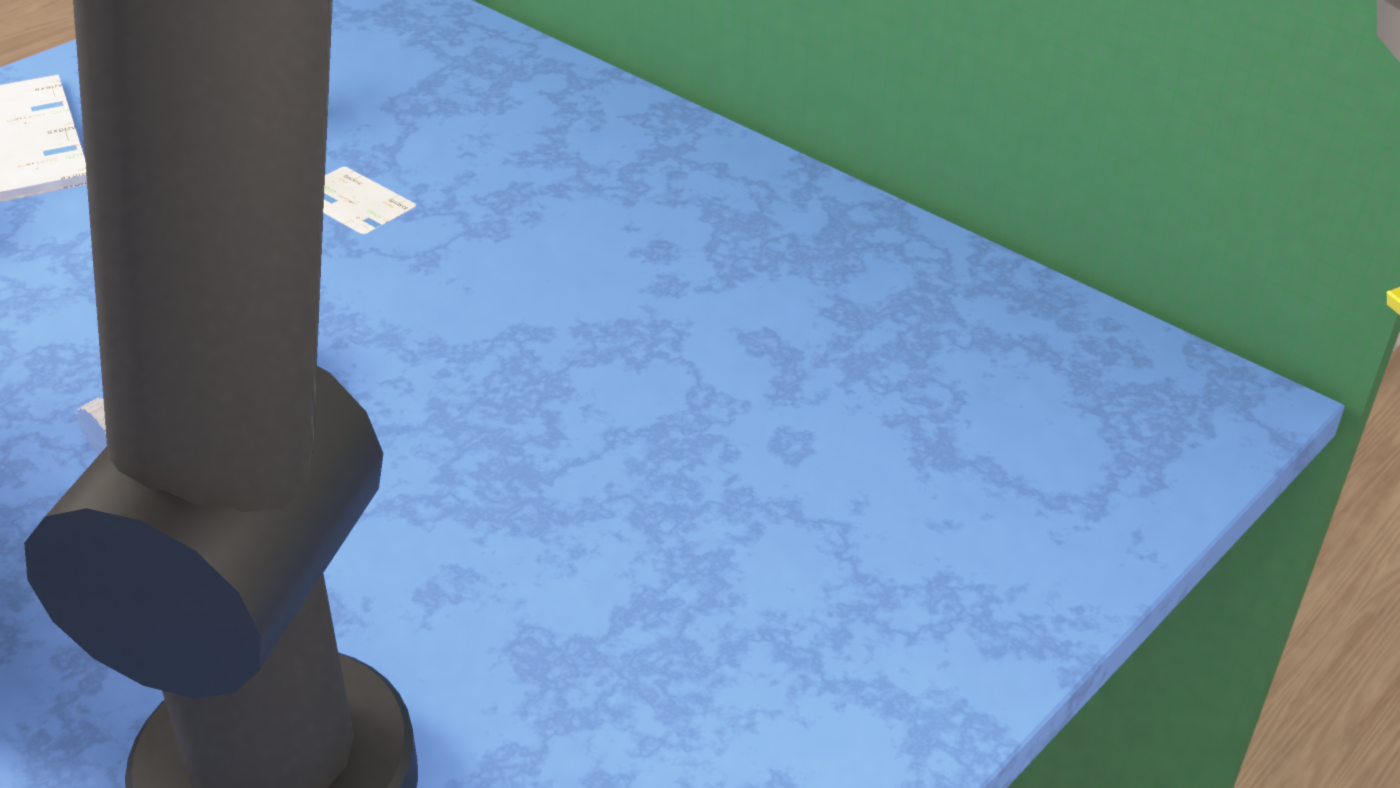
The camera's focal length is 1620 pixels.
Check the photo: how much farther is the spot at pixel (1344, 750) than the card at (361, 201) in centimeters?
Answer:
61 centimetres
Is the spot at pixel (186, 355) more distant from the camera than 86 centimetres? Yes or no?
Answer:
No
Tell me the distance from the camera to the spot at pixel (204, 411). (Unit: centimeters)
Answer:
61 centimetres
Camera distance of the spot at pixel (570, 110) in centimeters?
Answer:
137 centimetres
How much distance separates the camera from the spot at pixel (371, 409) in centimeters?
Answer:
106 centimetres
